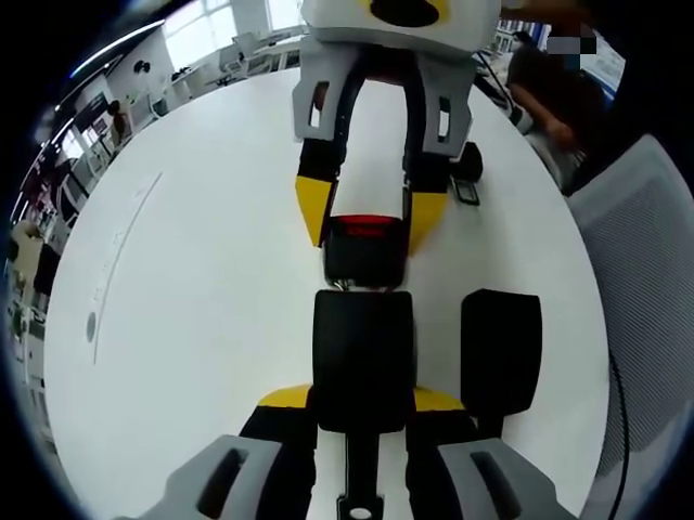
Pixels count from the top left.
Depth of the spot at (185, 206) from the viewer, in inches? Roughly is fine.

Depth: 7 in.

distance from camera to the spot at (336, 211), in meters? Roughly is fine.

0.18 m.

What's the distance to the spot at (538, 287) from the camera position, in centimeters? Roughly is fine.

It's roughly 15 cm from the lens.

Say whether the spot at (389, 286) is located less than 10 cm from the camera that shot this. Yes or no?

no

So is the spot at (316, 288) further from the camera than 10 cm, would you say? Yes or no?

yes

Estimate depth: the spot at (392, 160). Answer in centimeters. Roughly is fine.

Close to 20 cm.

